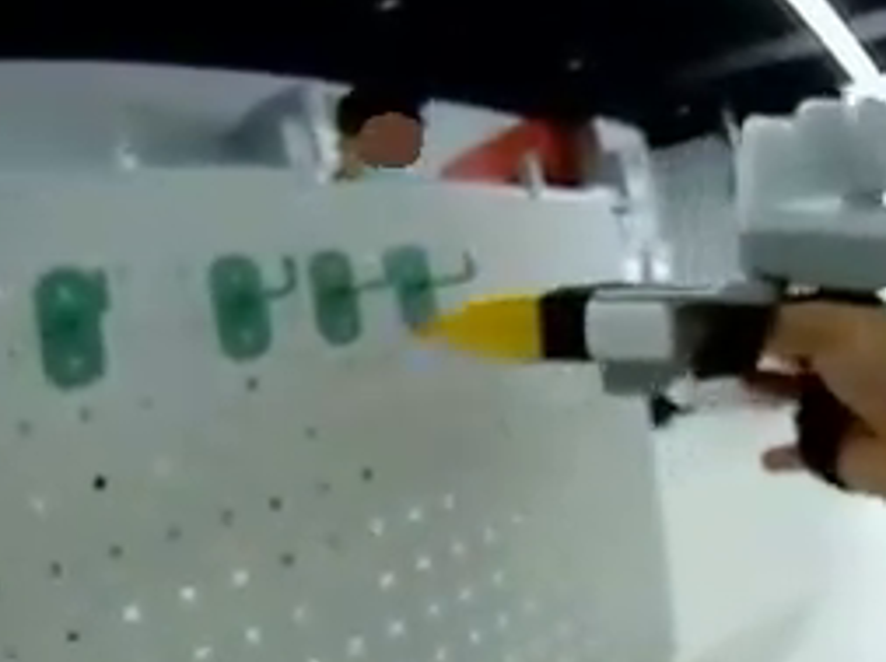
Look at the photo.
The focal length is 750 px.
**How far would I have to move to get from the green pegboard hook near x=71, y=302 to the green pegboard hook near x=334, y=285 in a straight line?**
Around 12.7 cm.

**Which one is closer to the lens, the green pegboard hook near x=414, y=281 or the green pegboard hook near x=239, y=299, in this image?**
The green pegboard hook near x=239, y=299.

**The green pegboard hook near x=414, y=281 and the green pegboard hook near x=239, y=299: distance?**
Around 10.4 cm.

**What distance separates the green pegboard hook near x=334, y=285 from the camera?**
Around 34.0 cm.

